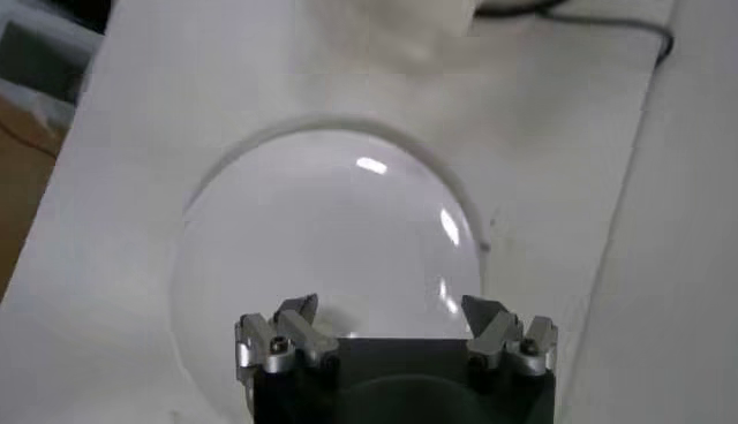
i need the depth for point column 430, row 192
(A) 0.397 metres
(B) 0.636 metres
(A)
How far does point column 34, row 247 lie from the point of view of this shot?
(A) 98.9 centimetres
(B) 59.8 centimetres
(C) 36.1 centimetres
(C)
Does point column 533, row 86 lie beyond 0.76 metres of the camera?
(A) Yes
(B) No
(B)
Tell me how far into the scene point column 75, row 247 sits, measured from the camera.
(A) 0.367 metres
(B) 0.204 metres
(A)
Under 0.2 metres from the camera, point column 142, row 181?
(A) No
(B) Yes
(A)
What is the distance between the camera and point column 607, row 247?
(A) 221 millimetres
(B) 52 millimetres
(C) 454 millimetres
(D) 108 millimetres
(C)
